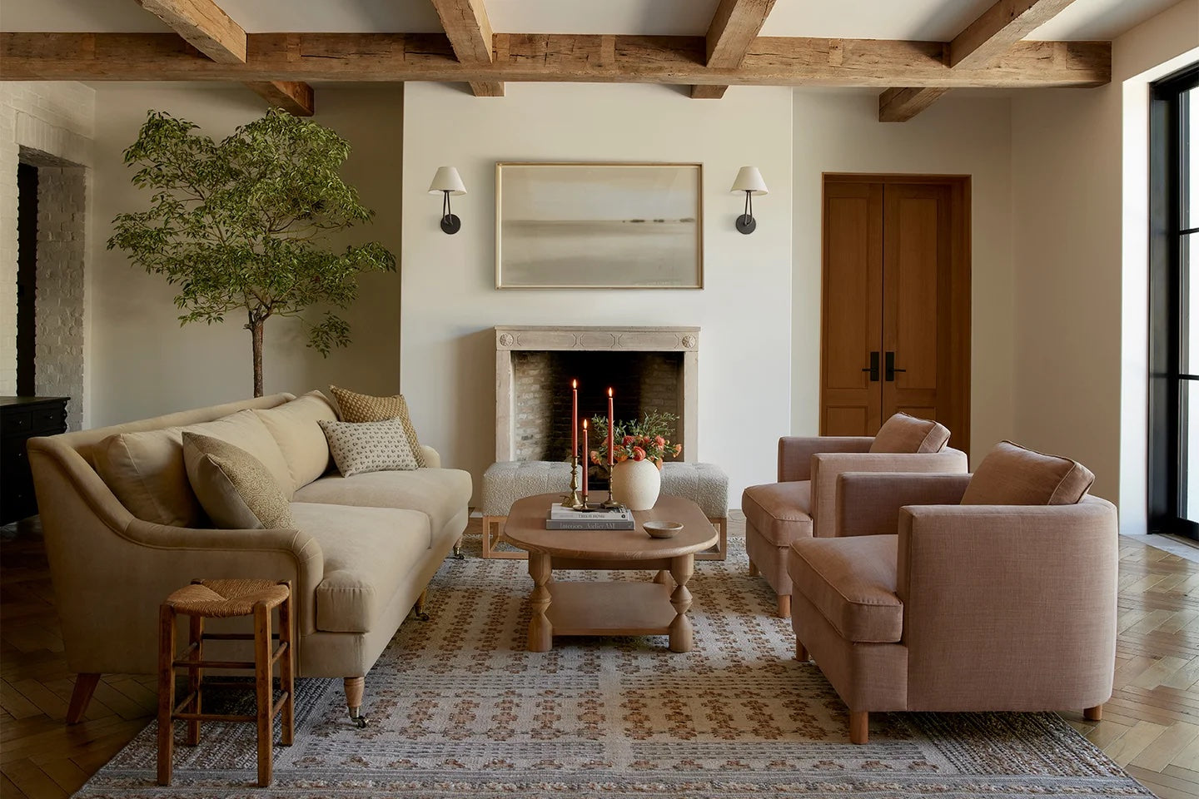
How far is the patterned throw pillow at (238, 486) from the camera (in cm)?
265.4
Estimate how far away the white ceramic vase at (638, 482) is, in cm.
360.5
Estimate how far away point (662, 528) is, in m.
3.205
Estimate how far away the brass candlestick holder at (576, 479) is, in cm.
366.2
